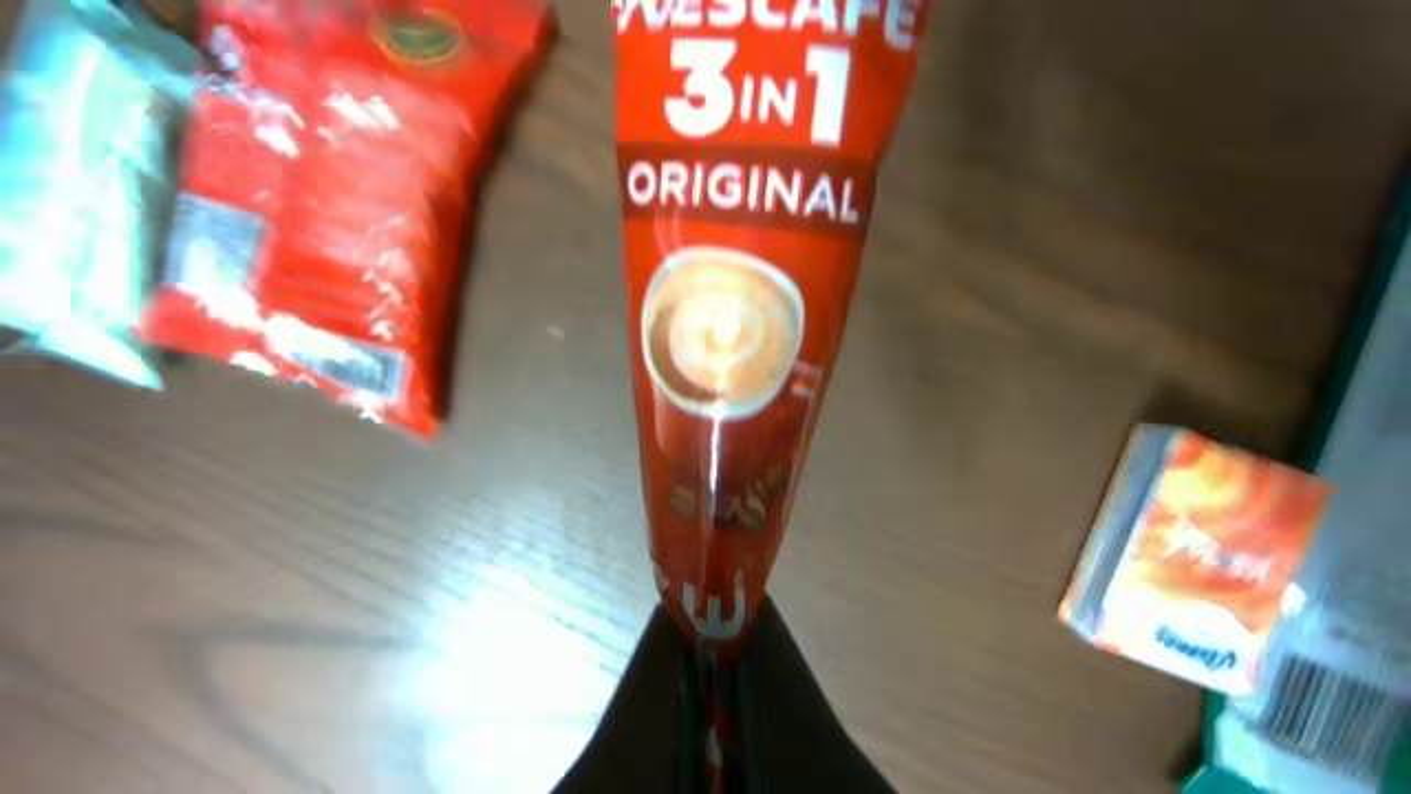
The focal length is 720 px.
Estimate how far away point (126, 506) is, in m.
0.276
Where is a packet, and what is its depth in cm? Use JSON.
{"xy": [356, 95], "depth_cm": 22.7}
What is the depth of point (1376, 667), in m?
0.230
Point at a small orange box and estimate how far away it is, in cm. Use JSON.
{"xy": [1178, 598], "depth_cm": 22.1}
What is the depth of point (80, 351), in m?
0.256
